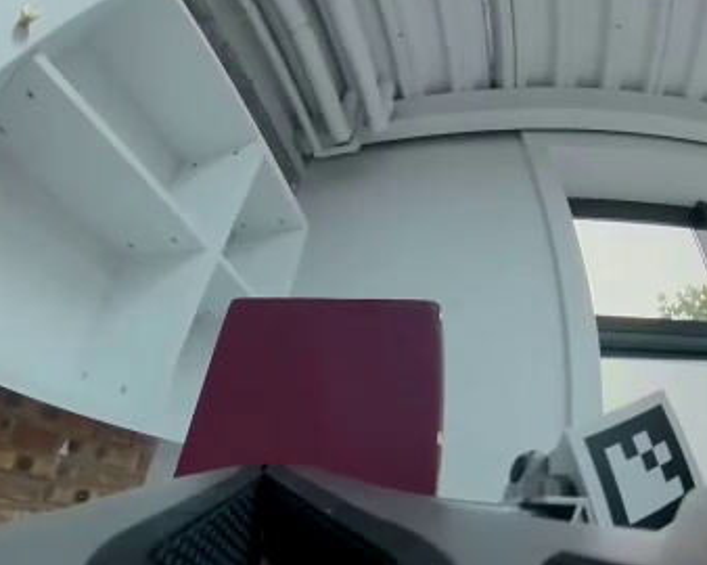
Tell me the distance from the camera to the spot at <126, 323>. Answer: About 0.45 m.
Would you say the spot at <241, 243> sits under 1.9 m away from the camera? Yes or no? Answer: Yes.
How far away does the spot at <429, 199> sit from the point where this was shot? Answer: About 1.32 m.
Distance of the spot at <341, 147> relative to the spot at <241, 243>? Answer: About 0.71 m.
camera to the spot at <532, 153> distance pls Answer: About 1.34 m.
